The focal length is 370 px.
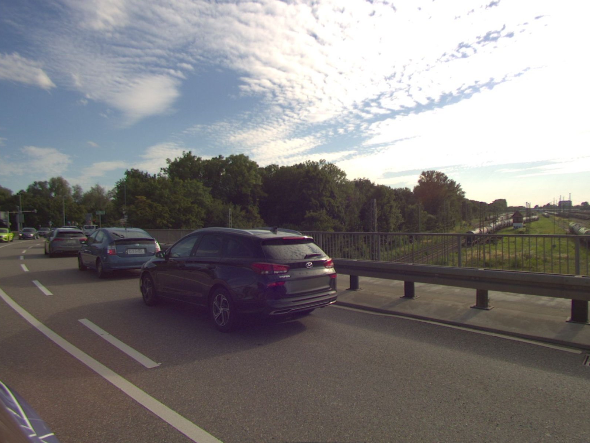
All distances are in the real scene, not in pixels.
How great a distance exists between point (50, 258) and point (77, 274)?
26.7ft

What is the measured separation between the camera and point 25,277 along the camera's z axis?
11680mm

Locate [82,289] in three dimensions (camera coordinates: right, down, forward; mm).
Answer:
(-5274, 1639, 9350)

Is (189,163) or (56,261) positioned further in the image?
(189,163)

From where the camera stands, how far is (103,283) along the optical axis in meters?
10.3

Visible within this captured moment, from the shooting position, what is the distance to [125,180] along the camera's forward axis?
8006cm

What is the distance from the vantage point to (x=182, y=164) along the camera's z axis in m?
78.4

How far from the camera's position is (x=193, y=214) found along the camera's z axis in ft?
196

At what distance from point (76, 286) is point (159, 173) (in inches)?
2983

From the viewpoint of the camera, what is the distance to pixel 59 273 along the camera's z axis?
1264 centimetres

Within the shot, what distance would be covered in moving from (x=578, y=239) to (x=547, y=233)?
54 cm

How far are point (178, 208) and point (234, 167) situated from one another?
24.4 meters

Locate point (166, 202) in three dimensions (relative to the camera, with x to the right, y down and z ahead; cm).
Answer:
(-2100, -300, 6081)

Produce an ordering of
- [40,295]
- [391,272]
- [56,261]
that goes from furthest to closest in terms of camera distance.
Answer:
[56,261], [40,295], [391,272]

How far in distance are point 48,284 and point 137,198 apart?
52.1m

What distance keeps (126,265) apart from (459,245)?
9.05 m

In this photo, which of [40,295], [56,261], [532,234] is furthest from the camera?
[56,261]

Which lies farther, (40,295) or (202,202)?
(202,202)

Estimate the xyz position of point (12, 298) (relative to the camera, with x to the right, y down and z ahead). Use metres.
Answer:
(-6.07, 1.61, 8.14)

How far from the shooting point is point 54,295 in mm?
8515

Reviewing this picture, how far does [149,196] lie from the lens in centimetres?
6474

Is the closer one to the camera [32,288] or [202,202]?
[32,288]

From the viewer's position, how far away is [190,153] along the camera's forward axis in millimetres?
79882
